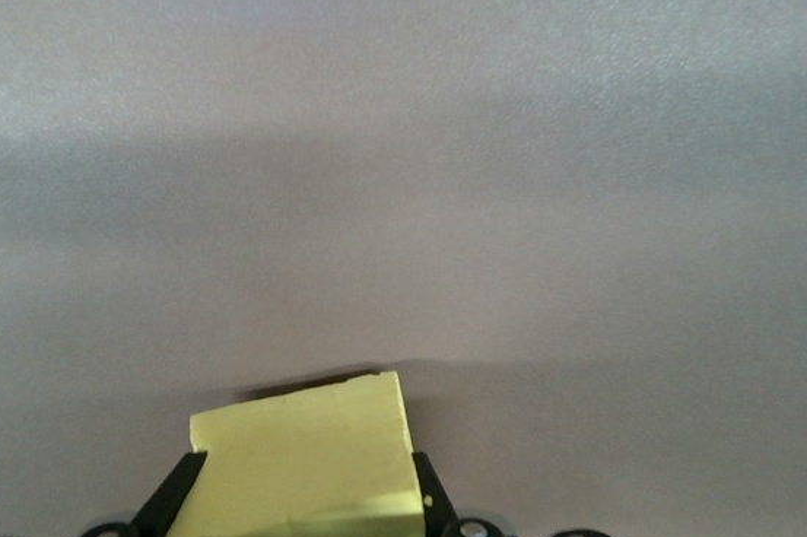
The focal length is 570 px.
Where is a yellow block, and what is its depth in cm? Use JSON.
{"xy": [299, 520], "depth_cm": 11.9}
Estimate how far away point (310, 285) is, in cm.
17.8
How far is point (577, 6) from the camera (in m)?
0.154
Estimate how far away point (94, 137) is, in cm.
17.0
